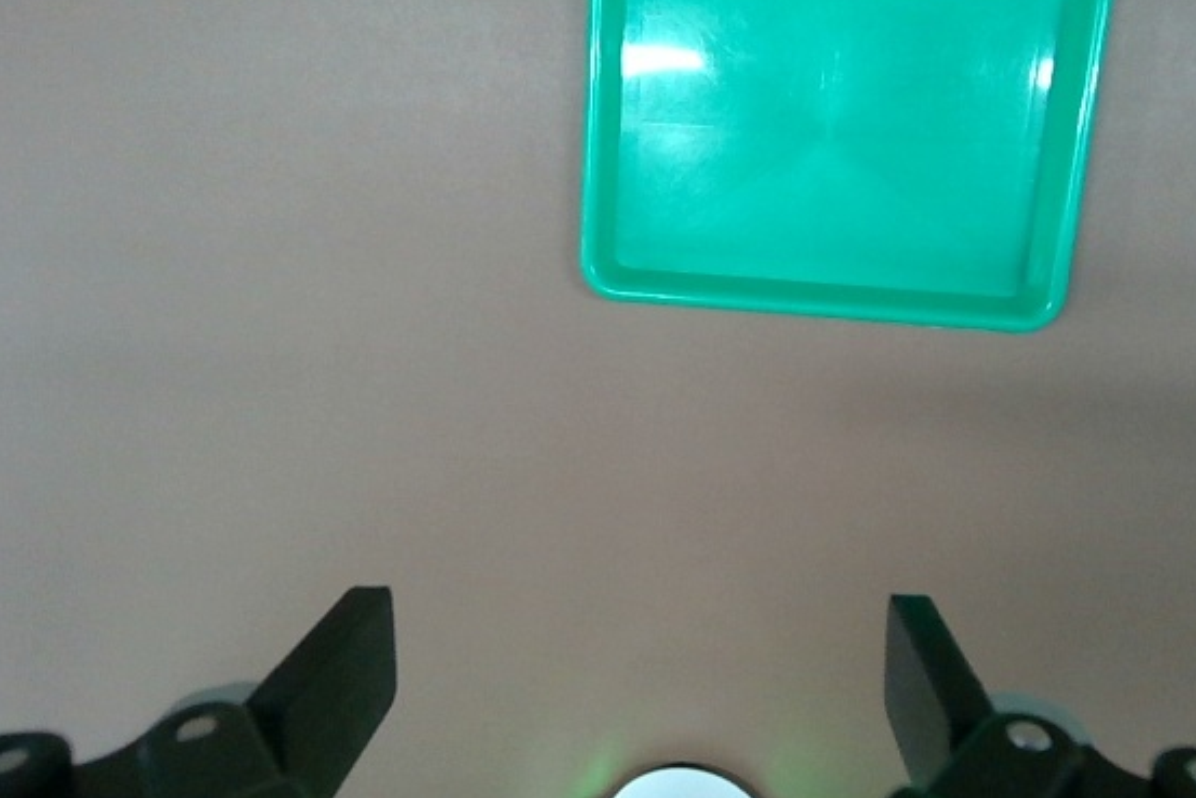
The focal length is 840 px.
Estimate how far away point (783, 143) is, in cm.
58.9
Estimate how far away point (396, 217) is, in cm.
62.6
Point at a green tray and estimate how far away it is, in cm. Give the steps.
Location: (840, 122)
Opposite edges: (587, 116), (1088, 138)
Size in pixels = sqrt((1088 - 587)**2 + (138 - 116)**2) = 501 px
Actual size ~ 33.7 cm
Distance from the camera = focal length * actual size / size in pixels = 840 * 33.7 / 501 = 56.5 cm
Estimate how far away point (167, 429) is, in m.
0.680
